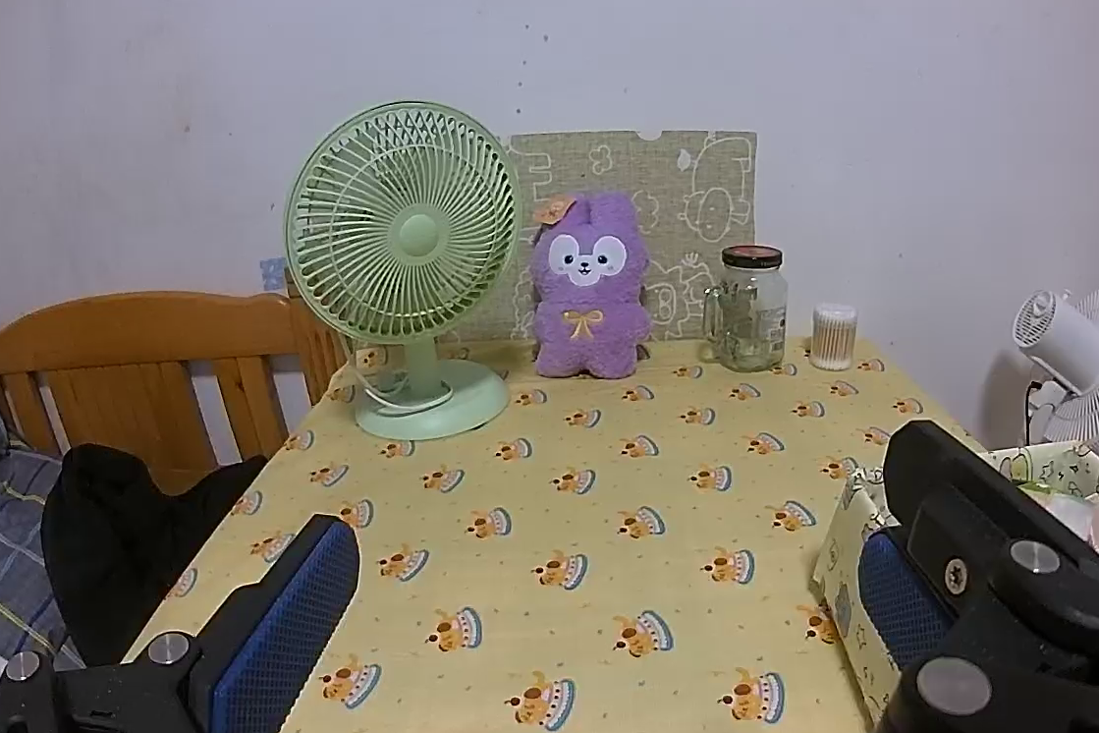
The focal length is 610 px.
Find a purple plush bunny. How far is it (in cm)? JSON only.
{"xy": [591, 296], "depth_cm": 70.2}
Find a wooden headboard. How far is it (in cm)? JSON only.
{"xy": [137, 369], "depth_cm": 77.8}
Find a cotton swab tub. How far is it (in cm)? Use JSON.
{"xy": [835, 337], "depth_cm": 71.4}
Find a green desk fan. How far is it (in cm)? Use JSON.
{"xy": [412, 261], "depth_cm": 49.4}
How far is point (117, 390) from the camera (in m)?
0.789
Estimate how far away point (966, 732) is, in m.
0.040
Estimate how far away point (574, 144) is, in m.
0.743
